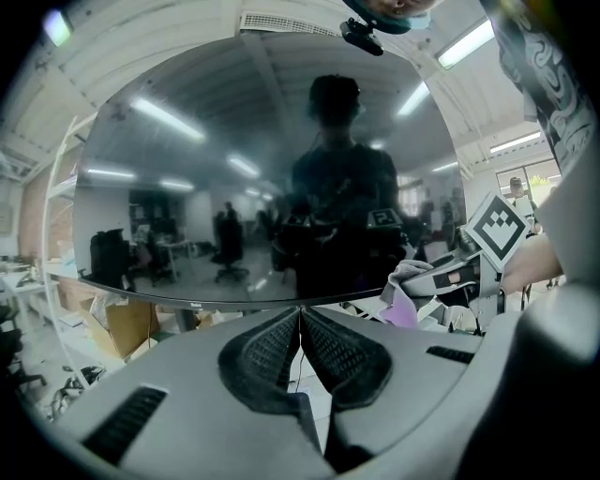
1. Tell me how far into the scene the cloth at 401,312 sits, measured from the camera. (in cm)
16.9
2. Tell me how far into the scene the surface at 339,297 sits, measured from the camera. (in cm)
24.5
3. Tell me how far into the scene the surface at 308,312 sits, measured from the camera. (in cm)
9.5
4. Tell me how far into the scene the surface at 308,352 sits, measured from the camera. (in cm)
9.3
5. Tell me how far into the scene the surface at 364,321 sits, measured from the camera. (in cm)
7.7
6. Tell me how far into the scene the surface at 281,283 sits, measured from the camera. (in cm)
22.9
